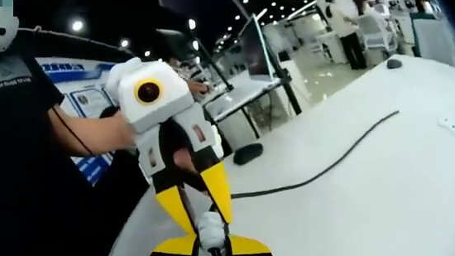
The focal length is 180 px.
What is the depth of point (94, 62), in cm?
195.0
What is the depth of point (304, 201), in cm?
28.7
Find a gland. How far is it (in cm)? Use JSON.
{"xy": [211, 229], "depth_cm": 11.4}
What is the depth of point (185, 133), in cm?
18.4
